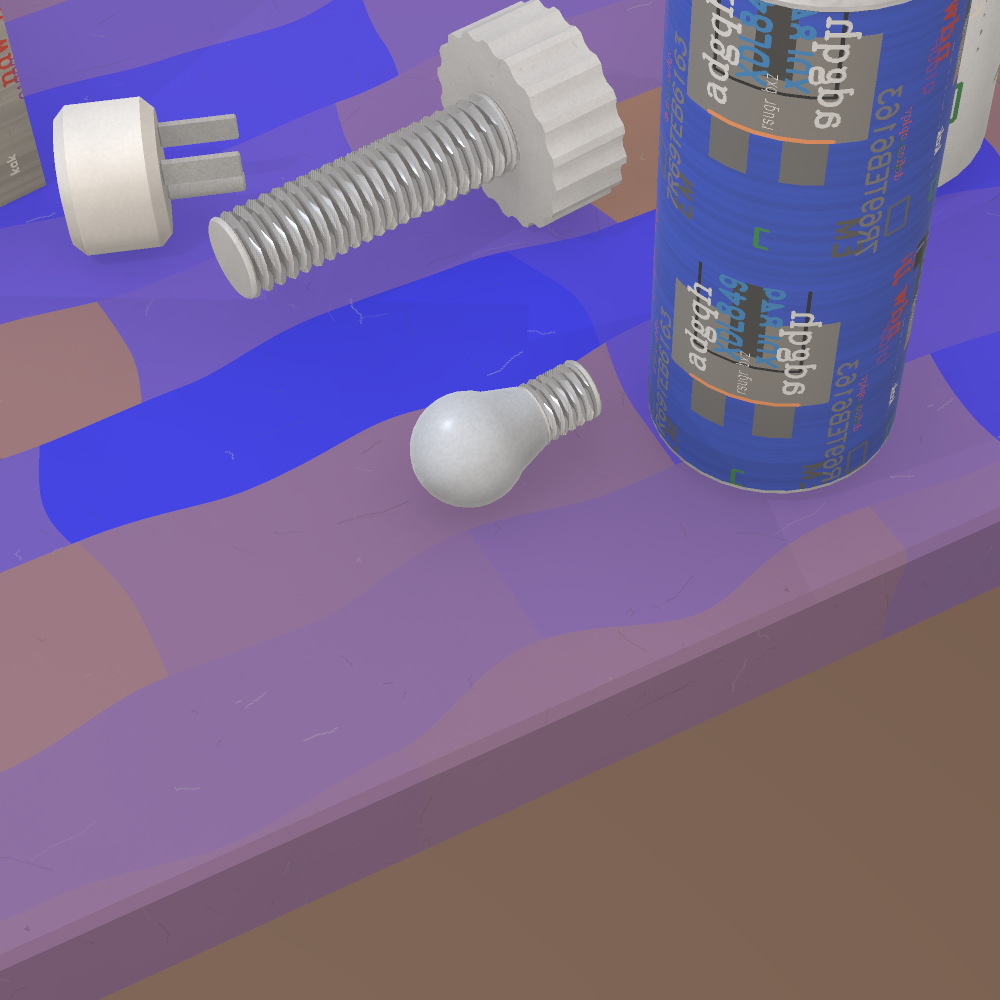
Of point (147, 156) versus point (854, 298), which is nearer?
point (854, 298)

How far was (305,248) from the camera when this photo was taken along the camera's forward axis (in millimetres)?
462

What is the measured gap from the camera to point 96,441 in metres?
0.463

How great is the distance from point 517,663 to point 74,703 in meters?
0.088

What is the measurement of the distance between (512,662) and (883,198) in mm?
116

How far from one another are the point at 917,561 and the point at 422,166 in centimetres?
13.7

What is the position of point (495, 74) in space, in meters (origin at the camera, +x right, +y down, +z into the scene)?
(-0.001, -0.094, 0.472)

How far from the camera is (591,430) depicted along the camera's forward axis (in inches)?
18.18

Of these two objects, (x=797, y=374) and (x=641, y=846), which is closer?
(x=797, y=374)

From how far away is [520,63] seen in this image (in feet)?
1.528

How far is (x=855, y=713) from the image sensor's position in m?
1.151

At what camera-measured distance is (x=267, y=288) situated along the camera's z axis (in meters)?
0.467

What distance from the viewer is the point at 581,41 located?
18.56 inches

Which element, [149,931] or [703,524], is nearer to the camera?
[149,931]

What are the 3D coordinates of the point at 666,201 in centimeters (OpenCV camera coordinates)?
(3.1, -5.6, 40.5)

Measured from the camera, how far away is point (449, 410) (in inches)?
17.12

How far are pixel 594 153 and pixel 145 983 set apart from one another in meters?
0.696
